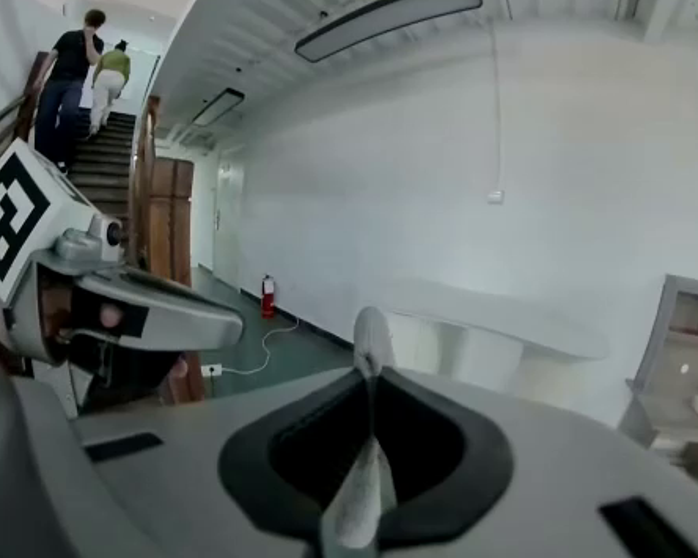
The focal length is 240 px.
camera-to-point at 555,381 distance - 0.69 meters
the point at 422,132 or the point at 587,164 nearer camera - the point at 587,164
proximity winner the point at 346,261 vs the point at 392,261 - the point at 392,261
